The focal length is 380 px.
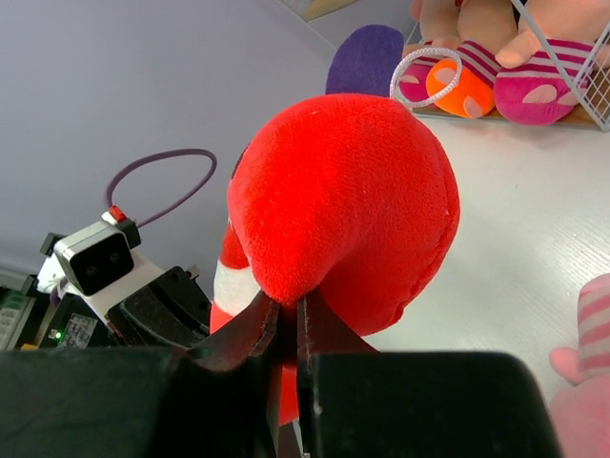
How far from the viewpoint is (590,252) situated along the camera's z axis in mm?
345

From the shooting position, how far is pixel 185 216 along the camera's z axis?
0.80 meters

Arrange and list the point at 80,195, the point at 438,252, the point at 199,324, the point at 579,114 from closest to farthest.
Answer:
the point at 438,252
the point at 199,324
the point at 579,114
the point at 80,195

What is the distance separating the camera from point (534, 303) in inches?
14.52

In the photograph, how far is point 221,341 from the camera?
83mm

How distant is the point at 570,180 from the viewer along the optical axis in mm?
384

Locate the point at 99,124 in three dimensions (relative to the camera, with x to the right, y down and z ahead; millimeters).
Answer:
(-364, -188, 656)

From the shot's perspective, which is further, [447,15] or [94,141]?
[94,141]

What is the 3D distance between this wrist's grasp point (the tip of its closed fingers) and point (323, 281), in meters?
0.02

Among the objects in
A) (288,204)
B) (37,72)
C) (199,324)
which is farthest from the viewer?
(37,72)

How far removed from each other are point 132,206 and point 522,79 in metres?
0.69

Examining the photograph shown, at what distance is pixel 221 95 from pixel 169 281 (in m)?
0.50

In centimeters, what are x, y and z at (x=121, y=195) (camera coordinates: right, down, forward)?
(-36.3, -7.2, 73.5)

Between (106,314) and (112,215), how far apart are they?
75 mm

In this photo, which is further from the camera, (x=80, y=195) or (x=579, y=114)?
(x=80, y=195)

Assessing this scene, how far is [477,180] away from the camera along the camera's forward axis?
0.48 meters

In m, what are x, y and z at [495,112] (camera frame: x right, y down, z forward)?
(0.239, -0.152, 0.475)

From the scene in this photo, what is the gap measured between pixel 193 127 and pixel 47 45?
0.25 metres

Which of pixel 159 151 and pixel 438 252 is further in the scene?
pixel 159 151

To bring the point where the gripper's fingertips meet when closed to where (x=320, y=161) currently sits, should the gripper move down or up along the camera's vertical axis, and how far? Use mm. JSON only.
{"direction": "up", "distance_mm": 43}

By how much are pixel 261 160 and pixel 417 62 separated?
480 millimetres

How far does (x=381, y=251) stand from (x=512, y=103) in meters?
0.33

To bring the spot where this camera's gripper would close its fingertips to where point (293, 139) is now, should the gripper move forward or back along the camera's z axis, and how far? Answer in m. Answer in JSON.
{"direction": "back", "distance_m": 0.018}

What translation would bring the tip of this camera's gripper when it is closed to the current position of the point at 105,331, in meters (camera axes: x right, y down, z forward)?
(-0.164, 0.065, 0.165)

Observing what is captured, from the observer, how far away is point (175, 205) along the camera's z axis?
77.3 cm

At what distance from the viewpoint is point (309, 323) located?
0.09m

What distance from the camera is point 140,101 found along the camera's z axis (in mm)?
655
